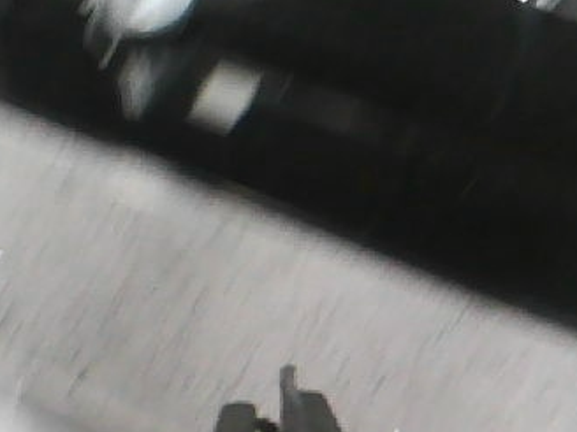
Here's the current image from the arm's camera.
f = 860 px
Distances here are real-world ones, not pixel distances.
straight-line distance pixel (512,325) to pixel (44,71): 0.206 metres
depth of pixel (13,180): 0.319 metres
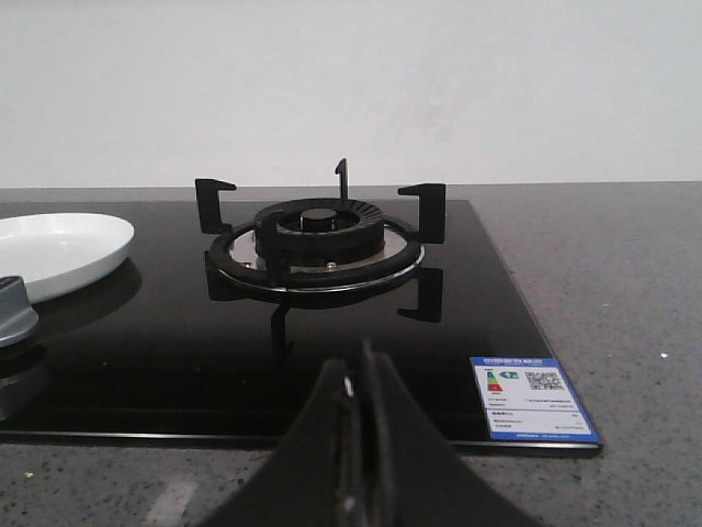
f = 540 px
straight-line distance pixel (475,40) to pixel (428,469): 0.661 metres
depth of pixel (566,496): 0.212 metres
